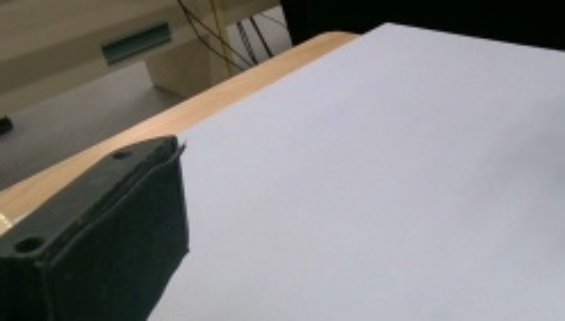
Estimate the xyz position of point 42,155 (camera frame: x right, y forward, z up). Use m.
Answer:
(-0.811, 1.847, 0.021)

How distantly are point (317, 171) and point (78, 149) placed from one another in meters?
1.636

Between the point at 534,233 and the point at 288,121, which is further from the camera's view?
the point at 288,121

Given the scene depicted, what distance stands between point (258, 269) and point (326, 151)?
125 mm

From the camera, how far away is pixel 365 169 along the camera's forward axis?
0.362 m

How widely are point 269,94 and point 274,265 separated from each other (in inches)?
9.29

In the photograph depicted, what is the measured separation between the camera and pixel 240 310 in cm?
27.9

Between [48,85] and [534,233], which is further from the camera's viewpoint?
[48,85]

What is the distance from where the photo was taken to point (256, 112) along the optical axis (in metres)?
0.474

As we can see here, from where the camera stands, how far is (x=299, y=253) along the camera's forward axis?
0.998 feet

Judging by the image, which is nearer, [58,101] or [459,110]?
[459,110]

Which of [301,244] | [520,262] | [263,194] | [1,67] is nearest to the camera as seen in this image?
[520,262]

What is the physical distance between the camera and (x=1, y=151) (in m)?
1.926

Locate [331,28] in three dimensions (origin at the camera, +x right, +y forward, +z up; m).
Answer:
(0.160, 1.565, 0.426)

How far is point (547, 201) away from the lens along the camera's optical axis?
0.292 m

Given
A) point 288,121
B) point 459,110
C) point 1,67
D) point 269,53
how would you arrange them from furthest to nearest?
point 269,53 → point 1,67 → point 288,121 → point 459,110

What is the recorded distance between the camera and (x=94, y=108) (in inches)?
83.16

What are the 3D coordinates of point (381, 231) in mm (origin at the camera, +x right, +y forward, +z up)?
(62, 304, -44)

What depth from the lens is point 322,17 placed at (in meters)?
1.535

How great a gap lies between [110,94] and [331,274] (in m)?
2.087

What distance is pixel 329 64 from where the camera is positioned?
0.537 metres

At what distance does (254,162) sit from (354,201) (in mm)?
100

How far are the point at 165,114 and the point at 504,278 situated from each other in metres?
0.388
